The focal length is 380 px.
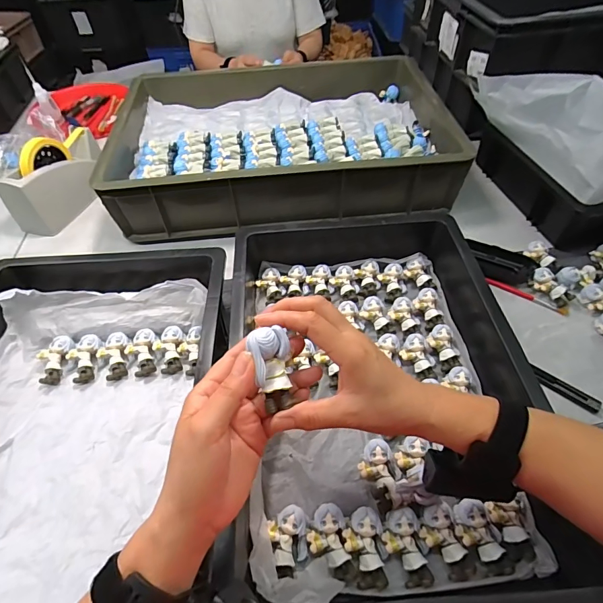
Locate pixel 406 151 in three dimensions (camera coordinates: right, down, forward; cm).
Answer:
(17.2, -24.6, 63.1)

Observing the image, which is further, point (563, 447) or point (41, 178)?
point (41, 178)

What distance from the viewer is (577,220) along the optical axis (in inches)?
20.16

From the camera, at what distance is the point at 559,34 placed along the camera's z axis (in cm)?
57.7

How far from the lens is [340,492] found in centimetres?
38.2

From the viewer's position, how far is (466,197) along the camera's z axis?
2.119 feet

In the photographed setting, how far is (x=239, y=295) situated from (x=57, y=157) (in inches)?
18.29

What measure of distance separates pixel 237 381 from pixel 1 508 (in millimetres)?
319

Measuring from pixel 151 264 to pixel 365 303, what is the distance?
0.314 meters

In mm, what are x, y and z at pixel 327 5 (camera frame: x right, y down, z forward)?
(101, -1161, 1503)

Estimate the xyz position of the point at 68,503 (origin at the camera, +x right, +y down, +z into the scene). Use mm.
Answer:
(-228, 198, 377)

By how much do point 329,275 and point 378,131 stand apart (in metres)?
0.309

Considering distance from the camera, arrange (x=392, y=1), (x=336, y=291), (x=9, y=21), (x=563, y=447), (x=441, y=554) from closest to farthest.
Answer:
(x=563, y=447) → (x=441, y=554) → (x=336, y=291) → (x=9, y=21) → (x=392, y=1)

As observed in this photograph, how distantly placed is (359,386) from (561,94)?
0.530 meters

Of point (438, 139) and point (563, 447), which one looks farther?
point (438, 139)

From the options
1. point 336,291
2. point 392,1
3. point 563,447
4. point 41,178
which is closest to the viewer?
point 563,447

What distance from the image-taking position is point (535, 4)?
3.144 feet

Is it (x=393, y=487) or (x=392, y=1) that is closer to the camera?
(x=393, y=487)

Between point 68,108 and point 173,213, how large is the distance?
0.527m

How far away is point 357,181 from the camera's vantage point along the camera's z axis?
590 mm

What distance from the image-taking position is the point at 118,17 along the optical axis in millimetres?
1680

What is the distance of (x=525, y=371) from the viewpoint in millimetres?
372

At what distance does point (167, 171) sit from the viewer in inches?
24.48
